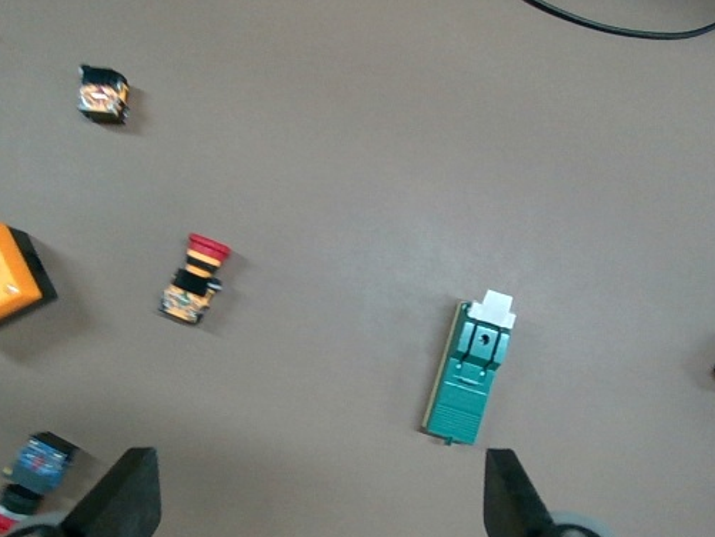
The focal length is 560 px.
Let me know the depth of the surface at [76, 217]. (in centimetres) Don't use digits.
Fifty-one centimetres
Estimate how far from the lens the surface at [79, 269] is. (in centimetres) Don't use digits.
Fifty-one centimetres
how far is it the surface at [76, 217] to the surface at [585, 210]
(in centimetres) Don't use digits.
Forty-eight centimetres
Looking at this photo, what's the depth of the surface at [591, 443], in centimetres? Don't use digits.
Fifty centimetres
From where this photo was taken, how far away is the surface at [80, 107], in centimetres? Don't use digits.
Fifty centimetres
